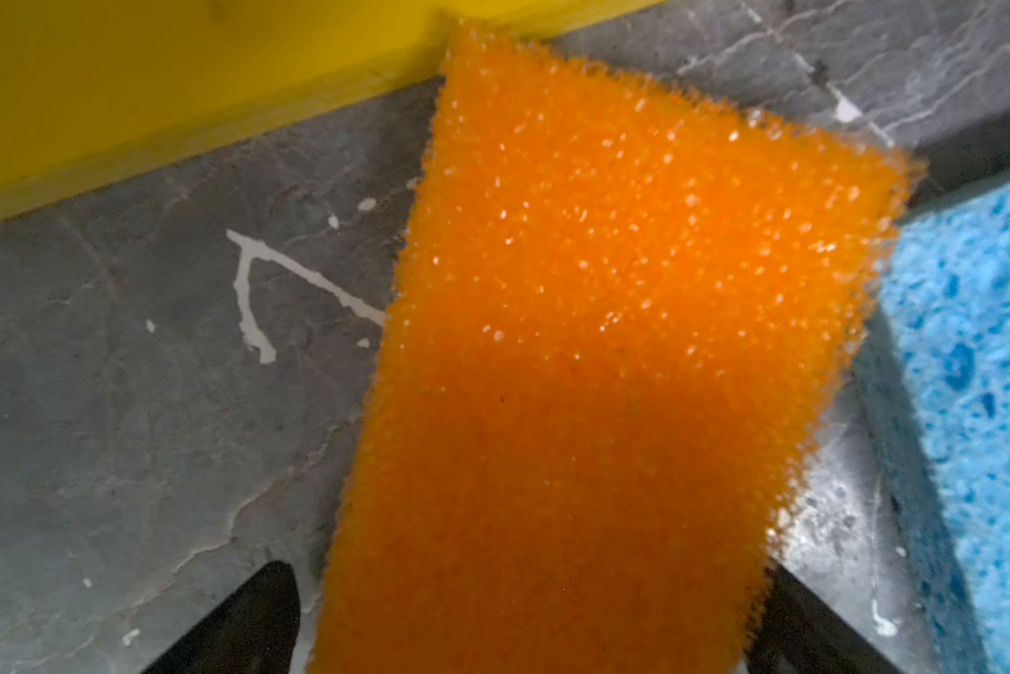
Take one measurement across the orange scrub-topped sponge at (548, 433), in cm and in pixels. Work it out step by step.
Real size ≈ 6.8 cm
Edge pixels: (373, 383), (788, 502)
Size in pixels = √((788 − 373)² + (502 − 383)²) = 432 px
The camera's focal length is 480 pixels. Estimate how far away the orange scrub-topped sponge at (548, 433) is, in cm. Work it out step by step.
Distance = focal length × real size ÷ size in pixels = 480 × 6.8 ÷ 432 = 7.6 cm
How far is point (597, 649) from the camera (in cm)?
7.6
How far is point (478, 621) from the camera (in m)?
0.077
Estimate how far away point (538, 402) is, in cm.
7.6
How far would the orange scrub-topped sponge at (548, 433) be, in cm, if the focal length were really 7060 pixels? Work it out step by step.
Distance = focal length × real size ÷ size in pixels = 7060 × 6.8 ÷ 432 = 111.1 cm
